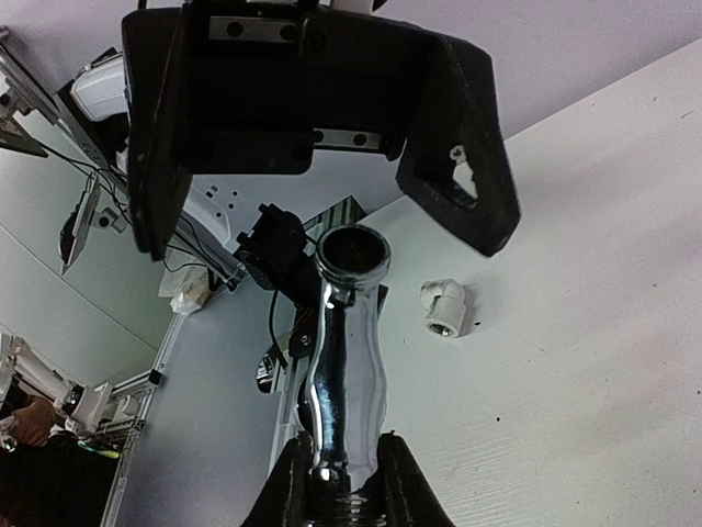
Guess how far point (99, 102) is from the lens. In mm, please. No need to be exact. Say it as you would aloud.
Three hundred seven millimetres.
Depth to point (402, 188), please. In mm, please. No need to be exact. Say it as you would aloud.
One hundred sixty-one millimetres.
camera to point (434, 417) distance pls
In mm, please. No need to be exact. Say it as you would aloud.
Three hundred twenty millimetres.
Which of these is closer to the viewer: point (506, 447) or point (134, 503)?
Point (506, 447).
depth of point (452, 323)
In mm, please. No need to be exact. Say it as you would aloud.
Three hundred fifty-one millimetres.
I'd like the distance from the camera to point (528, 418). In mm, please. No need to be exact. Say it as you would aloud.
Two hundred sixty-one millimetres.
